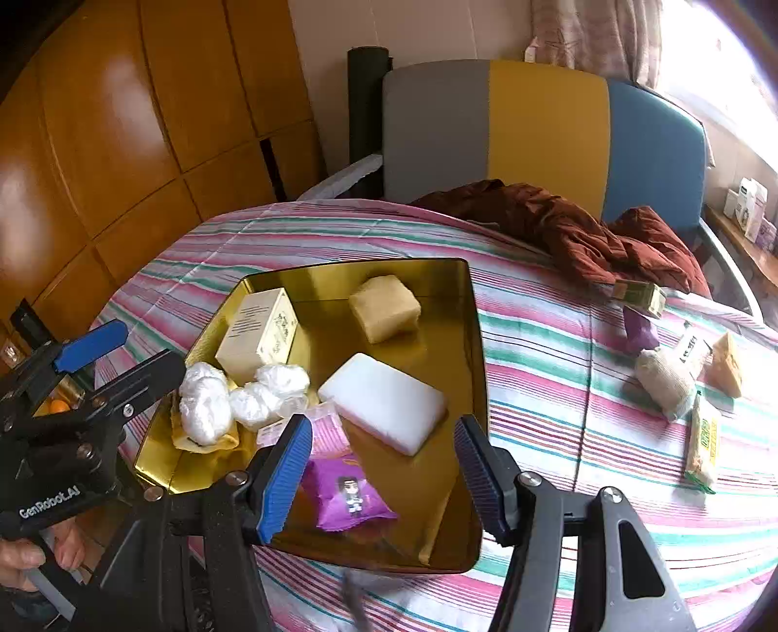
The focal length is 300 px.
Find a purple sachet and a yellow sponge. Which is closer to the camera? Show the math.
Purple sachet: at (346, 501), depth ≈ 15.7 cm
Yellow sponge: at (384, 306), depth ≈ 28.7 cm
Comparison: 15.7 < 28.7
Closer to the camera: purple sachet
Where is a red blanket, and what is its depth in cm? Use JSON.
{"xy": [506, 207], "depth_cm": 38.7}
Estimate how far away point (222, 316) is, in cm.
31.4
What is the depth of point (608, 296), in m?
0.31
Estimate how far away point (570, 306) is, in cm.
30.3
